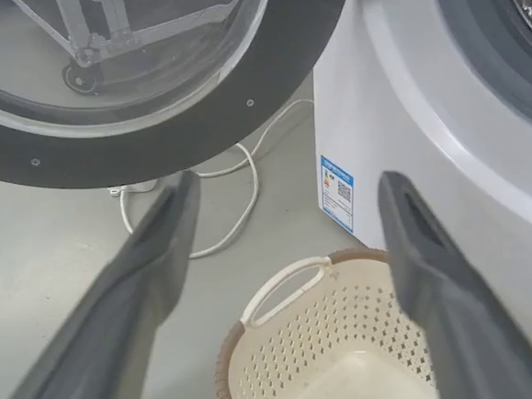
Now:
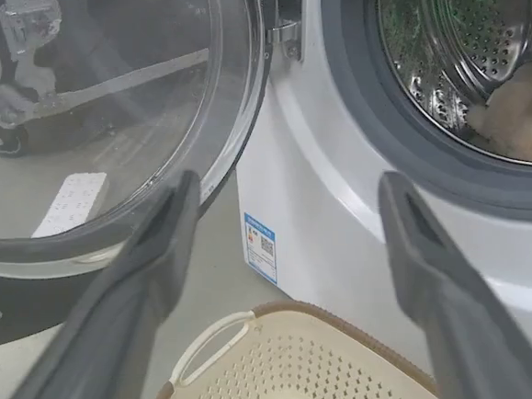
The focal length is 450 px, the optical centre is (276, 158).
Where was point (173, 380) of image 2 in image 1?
[244, 320]
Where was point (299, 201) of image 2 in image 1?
[385, 143]
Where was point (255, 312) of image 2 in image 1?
[332, 258]
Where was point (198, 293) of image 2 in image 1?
[269, 236]
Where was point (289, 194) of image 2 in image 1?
[374, 135]
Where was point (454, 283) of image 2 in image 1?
on the gripper
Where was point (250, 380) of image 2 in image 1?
[322, 327]
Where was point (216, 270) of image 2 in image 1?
[288, 214]
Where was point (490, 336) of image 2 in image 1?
on the gripper
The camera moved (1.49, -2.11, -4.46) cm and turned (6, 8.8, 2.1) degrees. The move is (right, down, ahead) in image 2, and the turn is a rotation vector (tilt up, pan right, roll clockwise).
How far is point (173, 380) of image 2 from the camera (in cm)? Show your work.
In image 1: (244, 320)
Lens distortion: small
Without the rotation = (244, 320) rotated by (-6, -8.8, -2.1) degrees = (177, 383)
Parallax in x = 177 − 173 = 4 px, too small to triangulate
Estimated depth ≈ 44.8 cm
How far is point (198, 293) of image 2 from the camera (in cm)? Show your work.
In image 1: (269, 236)
Lens distortion: small
Without the rotation = (269, 236) rotated by (-6, -8.8, -2.1) degrees = (202, 289)
Parallax in x = 202 − 198 = 4 px, too small to triangulate
Estimated depth ≈ 74.3 cm
